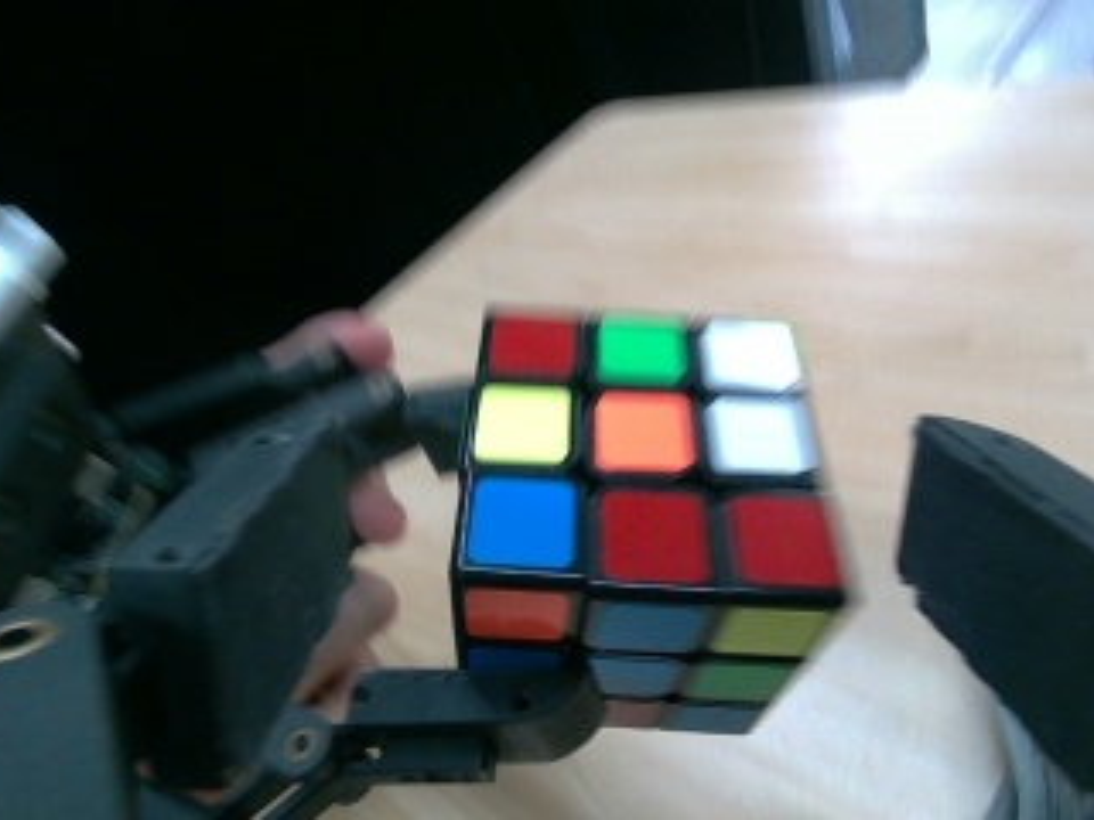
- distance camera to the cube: 10.6 cm
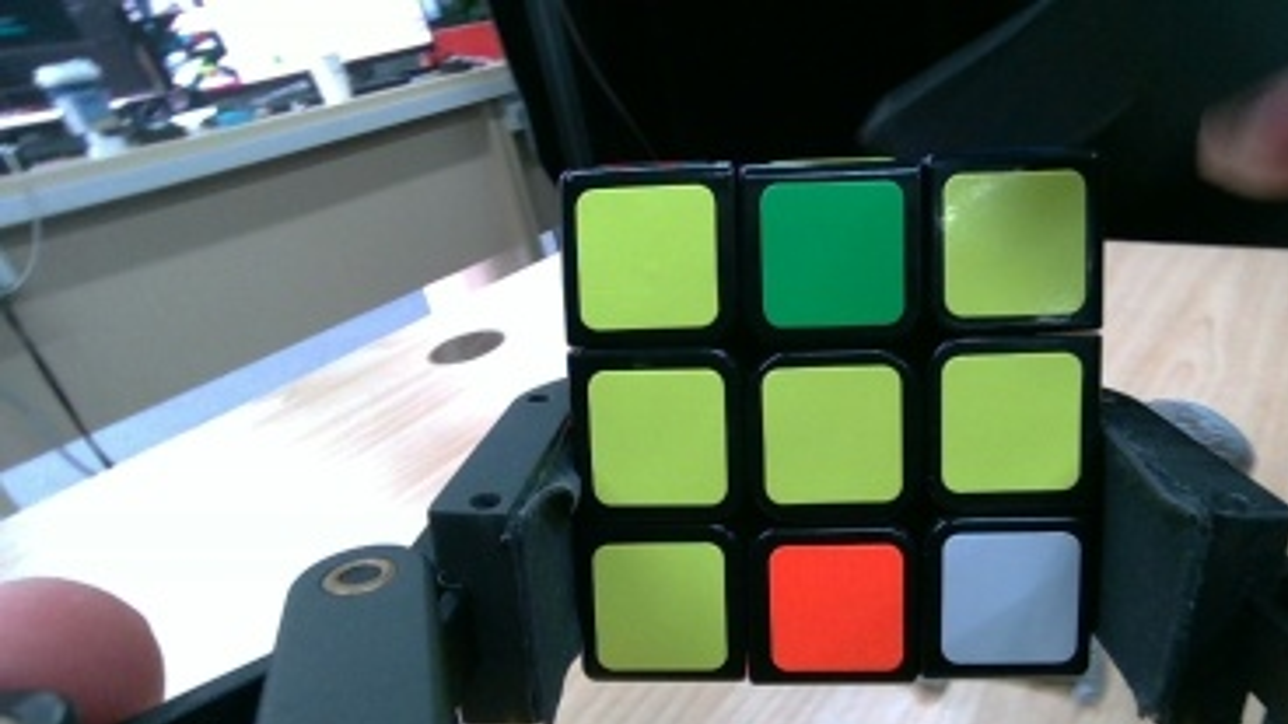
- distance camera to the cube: 8.5 cm
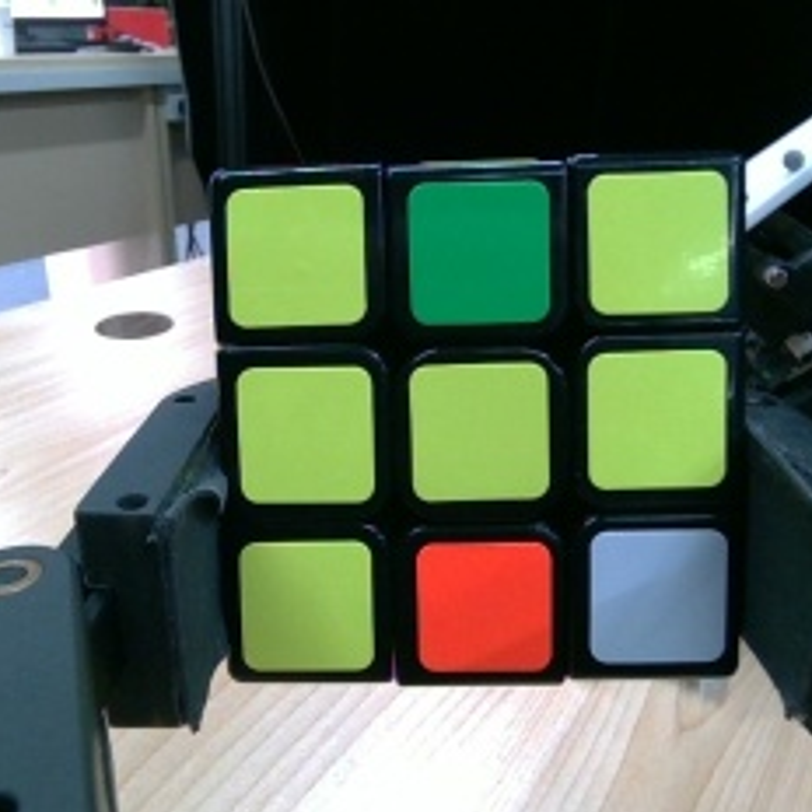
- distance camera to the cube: 8.6 cm
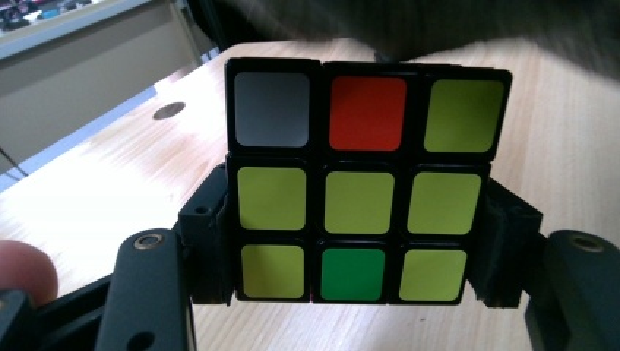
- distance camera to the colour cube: 7.6 cm
